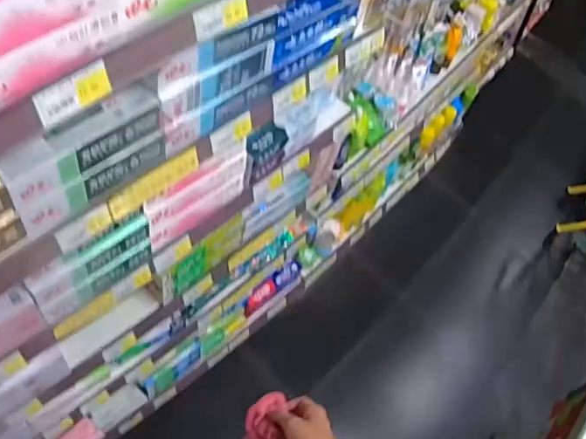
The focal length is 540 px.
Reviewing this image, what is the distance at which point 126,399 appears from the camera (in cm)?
137.0

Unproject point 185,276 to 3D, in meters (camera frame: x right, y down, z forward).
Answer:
(-0.228, 0.122, 1.127)

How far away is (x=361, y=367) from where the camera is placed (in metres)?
2.012

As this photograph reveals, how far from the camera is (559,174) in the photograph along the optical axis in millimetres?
2504

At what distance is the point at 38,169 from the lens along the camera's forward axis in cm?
56.4

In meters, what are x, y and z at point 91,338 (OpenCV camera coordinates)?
(-0.383, 0.236, 0.974)

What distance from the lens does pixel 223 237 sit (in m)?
1.169

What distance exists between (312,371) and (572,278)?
1.309 m

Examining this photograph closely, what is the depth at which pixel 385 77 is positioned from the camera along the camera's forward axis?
1.569 metres

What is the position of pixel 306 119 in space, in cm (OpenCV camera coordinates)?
(3.1, -20.2, 108.1)

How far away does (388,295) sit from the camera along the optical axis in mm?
2169

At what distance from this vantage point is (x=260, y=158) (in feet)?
3.368

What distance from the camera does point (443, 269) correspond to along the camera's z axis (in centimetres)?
232.1
